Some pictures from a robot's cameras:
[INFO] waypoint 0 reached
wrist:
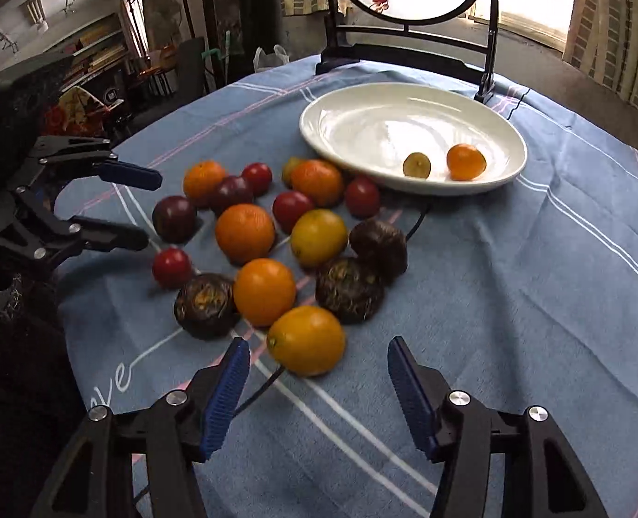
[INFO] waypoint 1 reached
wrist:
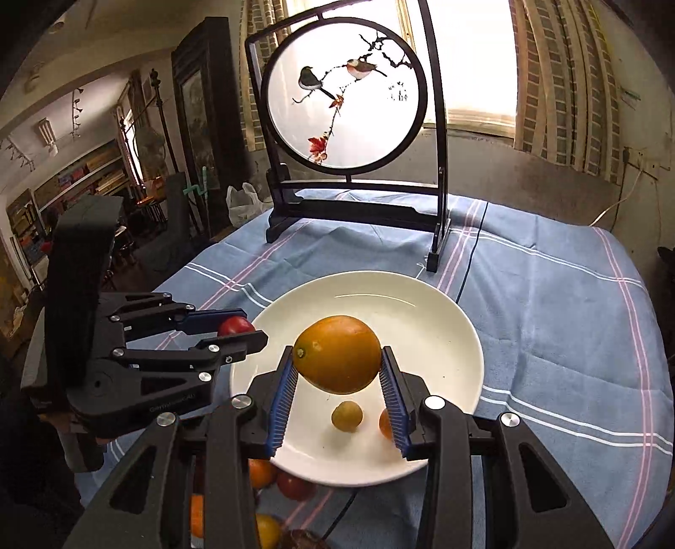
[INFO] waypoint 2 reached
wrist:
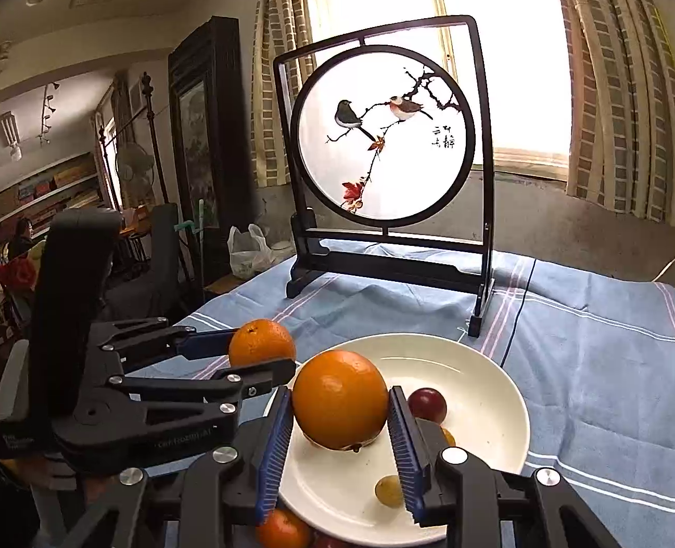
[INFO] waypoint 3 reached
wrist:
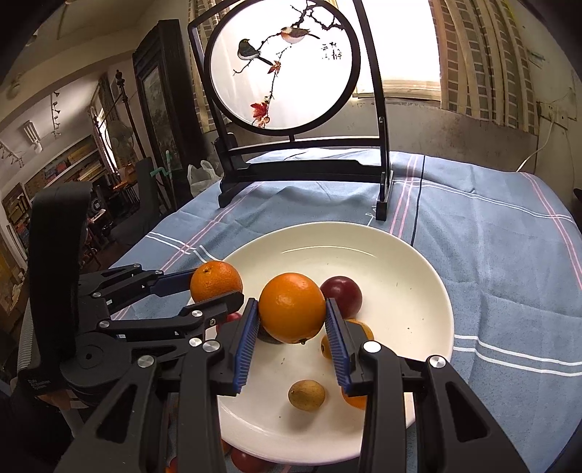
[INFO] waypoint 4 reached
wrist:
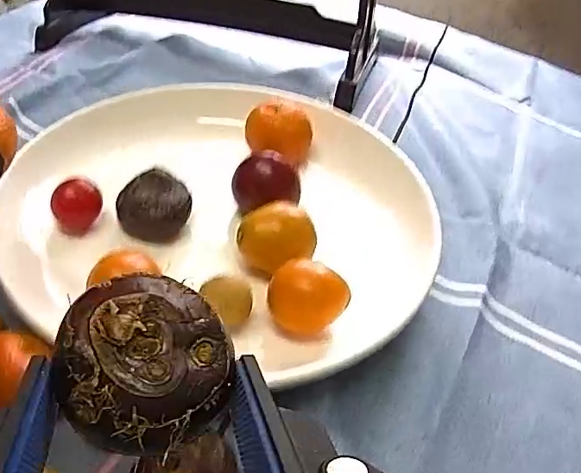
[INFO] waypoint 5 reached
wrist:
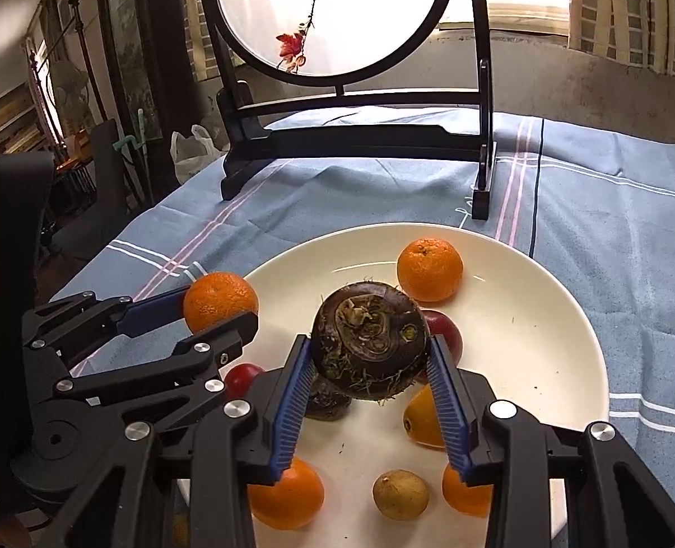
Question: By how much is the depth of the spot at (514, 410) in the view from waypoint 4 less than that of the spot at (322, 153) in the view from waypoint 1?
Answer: 7.2 inches

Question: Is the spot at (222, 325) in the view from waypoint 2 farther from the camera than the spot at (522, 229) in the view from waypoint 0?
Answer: Yes

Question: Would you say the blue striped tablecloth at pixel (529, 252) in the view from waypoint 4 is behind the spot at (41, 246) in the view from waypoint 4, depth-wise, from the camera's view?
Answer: Yes

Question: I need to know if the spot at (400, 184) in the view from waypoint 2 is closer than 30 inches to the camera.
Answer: Yes

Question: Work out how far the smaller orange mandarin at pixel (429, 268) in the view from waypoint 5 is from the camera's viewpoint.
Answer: 8.6 inches

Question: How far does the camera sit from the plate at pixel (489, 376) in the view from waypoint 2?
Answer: 11.9 inches

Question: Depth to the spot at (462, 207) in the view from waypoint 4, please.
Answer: 14.5 inches

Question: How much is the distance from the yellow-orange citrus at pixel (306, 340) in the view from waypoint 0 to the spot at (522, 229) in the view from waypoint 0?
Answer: 8.1 inches

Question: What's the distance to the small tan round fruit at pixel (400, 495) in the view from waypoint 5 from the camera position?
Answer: 5.1 inches

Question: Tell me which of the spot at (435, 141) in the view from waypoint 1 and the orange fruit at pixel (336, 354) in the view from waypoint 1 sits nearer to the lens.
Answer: The orange fruit at pixel (336, 354) in the view from waypoint 1

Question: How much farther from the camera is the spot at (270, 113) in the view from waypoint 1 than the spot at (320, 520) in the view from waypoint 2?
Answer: 8.5 inches

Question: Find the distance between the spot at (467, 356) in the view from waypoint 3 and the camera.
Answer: 5.3 inches

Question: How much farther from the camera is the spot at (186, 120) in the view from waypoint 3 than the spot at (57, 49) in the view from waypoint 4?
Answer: 28.4 inches

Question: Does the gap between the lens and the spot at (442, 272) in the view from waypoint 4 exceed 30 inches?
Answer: No

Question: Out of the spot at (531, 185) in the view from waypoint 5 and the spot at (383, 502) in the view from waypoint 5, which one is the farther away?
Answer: The spot at (531, 185) in the view from waypoint 5

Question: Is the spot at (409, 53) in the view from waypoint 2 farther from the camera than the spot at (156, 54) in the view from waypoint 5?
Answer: No

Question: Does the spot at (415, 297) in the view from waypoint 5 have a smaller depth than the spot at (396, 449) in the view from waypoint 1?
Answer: No

